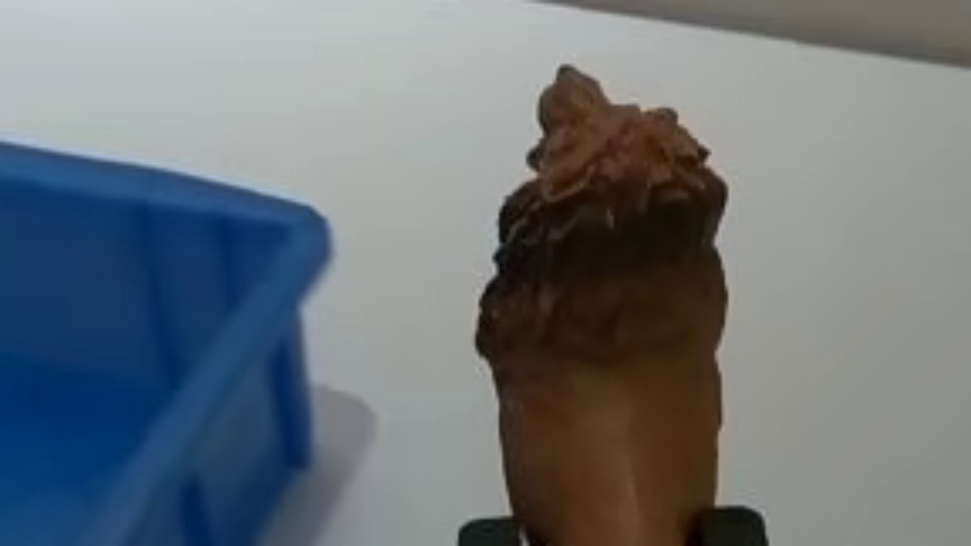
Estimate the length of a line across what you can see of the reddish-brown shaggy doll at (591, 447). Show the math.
True span: about 2.8 cm
Edge pixels: (500, 445), (715, 451)
Span in pixels = sqrt((715 - 500)^2 + (451 - 445)^2) = 215 px
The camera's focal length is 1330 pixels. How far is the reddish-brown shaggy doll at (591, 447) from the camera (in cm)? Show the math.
Depth = focal length * true span / span in pixels = 1330 * 2.8 / 215 = 17.3 cm
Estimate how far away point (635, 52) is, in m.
0.536
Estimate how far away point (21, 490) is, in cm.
34.5
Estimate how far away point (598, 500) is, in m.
0.165
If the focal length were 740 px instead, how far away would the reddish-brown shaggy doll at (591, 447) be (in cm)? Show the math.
Depth = focal length * true span / span in pixels = 740 * 2.8 / 215 = 9.6 cm
